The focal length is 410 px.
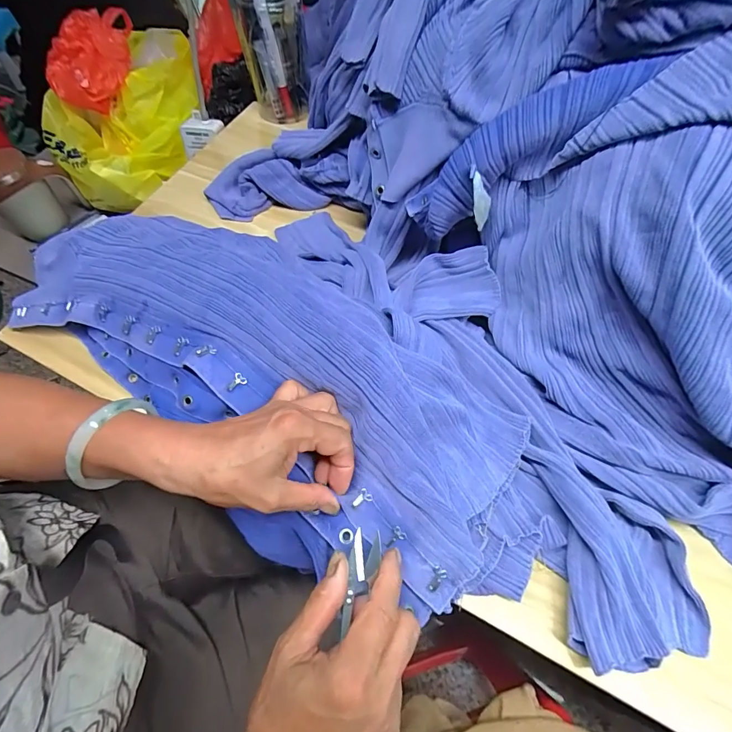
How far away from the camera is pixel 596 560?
305 millimetres

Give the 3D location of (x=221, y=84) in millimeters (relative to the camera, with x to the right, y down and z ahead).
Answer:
(-267, -516, 727)

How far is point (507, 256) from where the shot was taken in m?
0.369

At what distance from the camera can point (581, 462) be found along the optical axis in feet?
1.134

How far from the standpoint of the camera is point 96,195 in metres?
0.677

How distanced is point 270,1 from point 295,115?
0.446ft

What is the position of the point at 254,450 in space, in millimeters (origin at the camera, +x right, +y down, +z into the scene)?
(-74, 55, 264)

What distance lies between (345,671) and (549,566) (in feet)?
0.601

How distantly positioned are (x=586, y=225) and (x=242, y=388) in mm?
296

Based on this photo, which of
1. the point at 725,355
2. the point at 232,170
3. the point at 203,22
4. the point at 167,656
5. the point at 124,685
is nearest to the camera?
the point at 725,355

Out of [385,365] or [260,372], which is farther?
[260,372]

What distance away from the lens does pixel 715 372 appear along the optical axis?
0.947 feet

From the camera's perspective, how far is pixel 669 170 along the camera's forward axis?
0.894 ft

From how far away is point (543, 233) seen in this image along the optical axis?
34.0cm

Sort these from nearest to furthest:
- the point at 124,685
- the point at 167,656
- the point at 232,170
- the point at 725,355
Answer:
the point at 725,355 → the point at 124,685 → the point at 167,656 → the point at 232,170

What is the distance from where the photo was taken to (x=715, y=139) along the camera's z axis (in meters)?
0.261

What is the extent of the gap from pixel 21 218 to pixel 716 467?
0.996m

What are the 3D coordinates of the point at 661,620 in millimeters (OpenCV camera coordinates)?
(208, 180, 301)

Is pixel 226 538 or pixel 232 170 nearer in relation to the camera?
pixel 226 538

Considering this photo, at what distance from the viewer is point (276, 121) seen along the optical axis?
590mm

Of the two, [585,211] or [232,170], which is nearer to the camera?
[585,211]

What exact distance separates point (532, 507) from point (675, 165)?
263 mm

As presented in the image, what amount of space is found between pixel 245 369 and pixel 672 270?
324 mm
